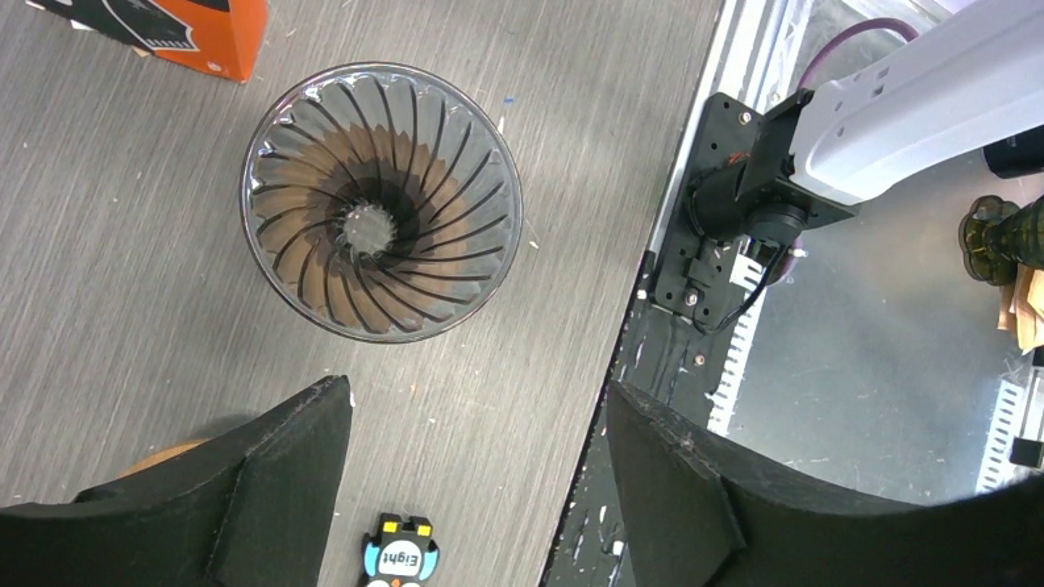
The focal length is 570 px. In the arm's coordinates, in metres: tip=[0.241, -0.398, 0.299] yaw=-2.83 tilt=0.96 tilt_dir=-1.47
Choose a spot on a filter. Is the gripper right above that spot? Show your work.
Filter: at (382, 184)
Going straight down, the gripper lands at: (370, 362)
Gap right in the image: about -0.010 m (measured in the arm's xy plane; from this camera angle, the point appears right of the landing spot)
Gap up in the image: about 0.090 m
Image right, in the arm's axes = (cos(yaw), sin(yaw)) = (cos(-2.83), sin(-2.83)) = (-0.952, -0.307)
Image up, in the arm's axes = (-sin(yaw), cos(yaw)) = (0.307, -0.952)
Move = gap right * image right + gap up * image up = -0.010 * (-0.952, -0.307) + 0.090 * (0.307, -0.952) = (0.037, -0.083) m
New position = tip + move = (0.241, -0.398) + (0.037, -0.083) = (0.278, -0.481) m
Distance to move = sqrt(0.037^2 + (-0.083)^2) = 0.091 m
Lined up (within 0.02 m)? 0.091 >= 0.02, so no
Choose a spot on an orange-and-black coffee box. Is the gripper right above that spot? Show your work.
Orange-and-black coffee box: at (200, 33)
Going straight down, the gripper lands at: (370, 362)
Gap right in the image: about -0.108 m
Gap up in the image: about 0.193 m
Image right, in the arm's axes = (cos(yaw), sin(yaw)) = (cos(-2.83), sin(-2.83)) = (-0.952, -0.307)
Image up, in the arm's axes = (-sin(yaw), cos(yaw)) = (0.307, -0.952)
Move = gap right * image right + gap up * image up = -0.108 * (-0.952, -0.307) + 0.193 * (0.307, -0.952) = (0.162, -0.151) m
New position = tip + move = (0.241, -0.398) + (0.162, -0.151) = (0.403, -0.549) m
Distance to move = sqrt(0.162^2 + (-0.151)^2) = 0.221 m
Lined up (within 0.02 m)? 0.221 >= 0.02, so no
